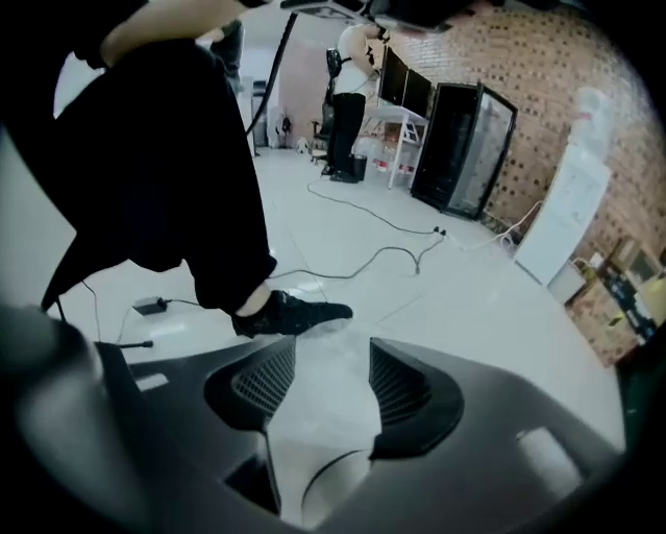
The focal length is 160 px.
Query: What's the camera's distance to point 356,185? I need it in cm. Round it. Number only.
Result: 139
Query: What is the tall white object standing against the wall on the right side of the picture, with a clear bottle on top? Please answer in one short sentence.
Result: It appears to be a water dispenser.
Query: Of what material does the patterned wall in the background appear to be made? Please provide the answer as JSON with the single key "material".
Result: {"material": "brick"}
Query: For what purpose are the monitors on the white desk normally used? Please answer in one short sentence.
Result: They are normally used to display visual output from a computer.
